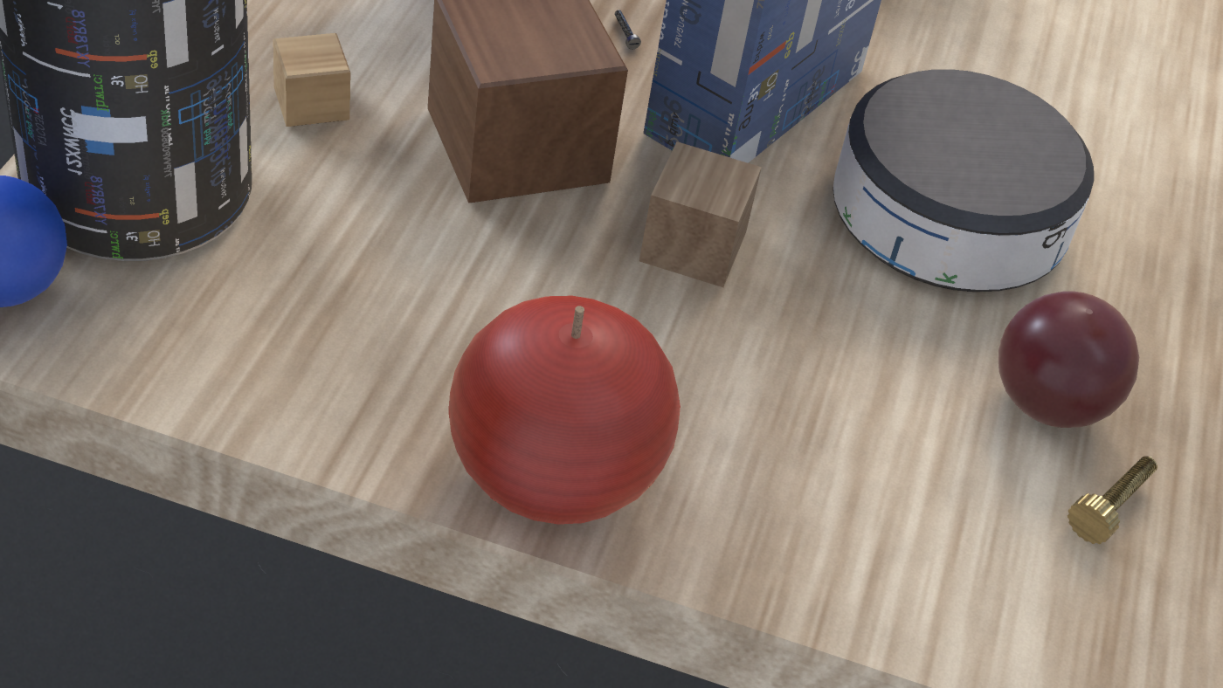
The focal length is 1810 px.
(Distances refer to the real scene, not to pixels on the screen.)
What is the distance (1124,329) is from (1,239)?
0.34 metres

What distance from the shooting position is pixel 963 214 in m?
0.59

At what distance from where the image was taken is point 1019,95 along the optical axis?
638mm

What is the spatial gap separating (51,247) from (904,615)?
274 millimetres

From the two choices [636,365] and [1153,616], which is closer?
[636,365]

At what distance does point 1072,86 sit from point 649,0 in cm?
16.8

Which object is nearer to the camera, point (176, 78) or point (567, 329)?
point (567, 329)

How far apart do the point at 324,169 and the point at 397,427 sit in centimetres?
11.8

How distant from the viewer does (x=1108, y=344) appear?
21.57 inches

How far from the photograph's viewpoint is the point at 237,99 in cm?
55.8

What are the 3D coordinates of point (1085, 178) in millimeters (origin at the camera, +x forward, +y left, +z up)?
(611, -160, 56)

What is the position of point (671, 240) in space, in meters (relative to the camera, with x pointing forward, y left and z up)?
(0.596, -0.020, 0.034)

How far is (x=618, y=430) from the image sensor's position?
1.599ft

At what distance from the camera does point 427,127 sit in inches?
25.24

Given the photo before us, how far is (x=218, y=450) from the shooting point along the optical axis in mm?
529

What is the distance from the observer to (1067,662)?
1.684 ft

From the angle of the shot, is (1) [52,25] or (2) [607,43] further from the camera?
(2) [607,43]
